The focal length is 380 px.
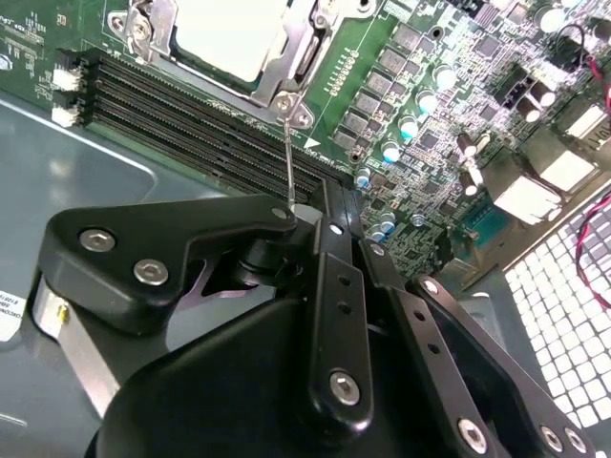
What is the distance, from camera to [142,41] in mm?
169

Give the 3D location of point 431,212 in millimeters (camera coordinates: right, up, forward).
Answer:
(71, 8, 211)

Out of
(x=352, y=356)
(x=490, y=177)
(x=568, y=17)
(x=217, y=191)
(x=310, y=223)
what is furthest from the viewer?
(x=217, y=191)

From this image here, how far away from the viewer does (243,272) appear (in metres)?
0.112

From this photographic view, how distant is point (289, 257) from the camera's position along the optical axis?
0.378 ft

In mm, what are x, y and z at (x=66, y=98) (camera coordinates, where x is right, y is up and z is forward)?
(-113, 60, 177)

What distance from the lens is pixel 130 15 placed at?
163 millimetres

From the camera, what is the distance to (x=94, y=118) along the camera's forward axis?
7.81 inches

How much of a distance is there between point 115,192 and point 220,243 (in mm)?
119

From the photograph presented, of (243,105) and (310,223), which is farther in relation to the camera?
(243,105)

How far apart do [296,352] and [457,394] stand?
3.3cm

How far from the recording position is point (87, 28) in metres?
0.174

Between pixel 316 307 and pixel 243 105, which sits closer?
pixel 316 307

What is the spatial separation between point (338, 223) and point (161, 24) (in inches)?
4.65

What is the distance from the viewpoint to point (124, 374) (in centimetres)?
6.4

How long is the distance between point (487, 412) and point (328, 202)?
82 mm

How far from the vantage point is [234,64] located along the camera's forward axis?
0.168 metres

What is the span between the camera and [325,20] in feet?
0.510

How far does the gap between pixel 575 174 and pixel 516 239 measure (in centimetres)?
4.0

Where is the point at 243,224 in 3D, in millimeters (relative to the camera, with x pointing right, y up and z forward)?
(-16, 0, 102)

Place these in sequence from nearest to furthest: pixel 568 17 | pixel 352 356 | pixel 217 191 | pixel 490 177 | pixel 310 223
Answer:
pixel 352 356, pixel 310 223, pixel 568 17, pixel 490 177, pixel 217 191

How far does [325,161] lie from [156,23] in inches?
3.95

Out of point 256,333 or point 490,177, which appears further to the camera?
point 490,177
